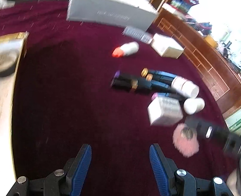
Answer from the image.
Prompt: I'd like the distance from the camera to the puff at x=185, y=140.
Options: 20.3 centimeters | 35.7 centimeters
Response: 20.3 centimeters

Prompt: What distance separates the maroon cloth at x=66, y=106 from the camera?
Options: 17.5 centimeters | 9.0 centimeters
Response: 17.5 centimeters

Prompt: How far is the gold-rimmed white tray at x=17, y=38 from me, looking through this camera?
Options: 17.4 centimeters | 9.8 centimeters | 5.6 centimeters | 30.8 centimeters
Response: 17.4 centimeters

Prompt: How far does the wooden railing at x=205, y=57 lie from the point of view of this shot?
Options: 124.6 centimeters | 82.4 centimeters
Response: 82.4 centimeters

Prompt: Judging from the image, how far is the puff at x=185, y=140 from the wooden railing at x=205, y=57?
Options: 41.9 centimeters | 19.5 centimeters | 90.0 centimeters
Response: 90.0 centimeters

Prompt: The spot at x=158, y=158 or the spot at x=168, y=139, which one's closer?
Options: the spot at x=168, y=139 | the spot at x=158, y=158
Response: the spot at x=158, y=158

